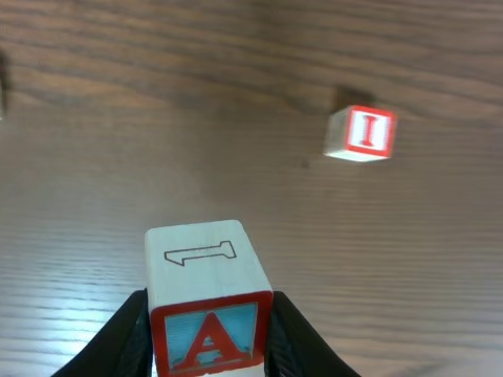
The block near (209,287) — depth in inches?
About 3 in.

